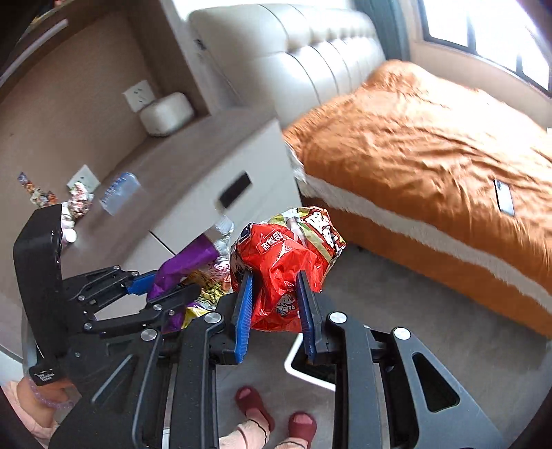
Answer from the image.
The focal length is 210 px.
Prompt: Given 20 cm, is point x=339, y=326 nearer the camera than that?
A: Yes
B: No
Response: A

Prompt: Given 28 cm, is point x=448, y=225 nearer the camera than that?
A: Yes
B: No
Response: B

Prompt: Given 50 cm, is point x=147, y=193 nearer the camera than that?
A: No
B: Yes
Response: B

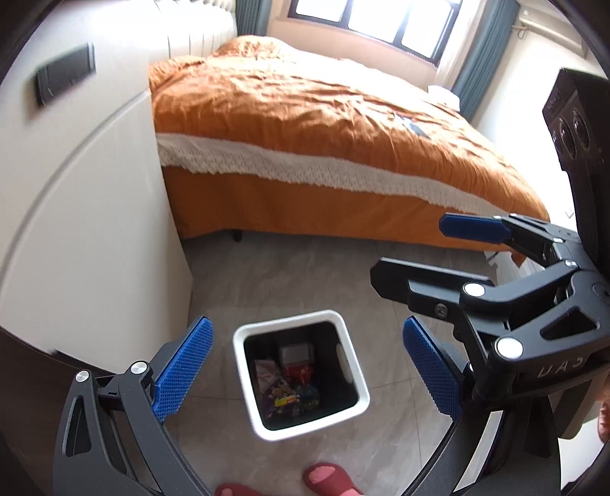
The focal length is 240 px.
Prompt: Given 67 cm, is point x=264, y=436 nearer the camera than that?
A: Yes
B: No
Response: A

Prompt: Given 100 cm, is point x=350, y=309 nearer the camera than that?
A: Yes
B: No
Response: A

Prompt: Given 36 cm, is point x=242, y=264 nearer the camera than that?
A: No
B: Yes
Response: A

